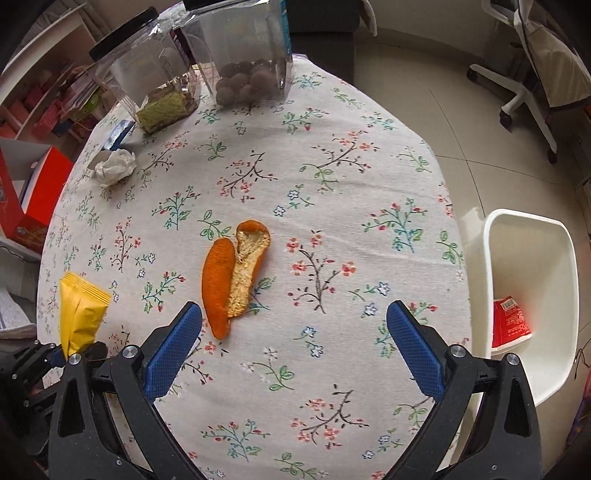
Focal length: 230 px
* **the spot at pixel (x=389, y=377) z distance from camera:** 13 cm.
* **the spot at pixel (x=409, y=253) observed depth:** 16 cm.
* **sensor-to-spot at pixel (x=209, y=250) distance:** 16 cm.
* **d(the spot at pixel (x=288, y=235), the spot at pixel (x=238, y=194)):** 6 cm.
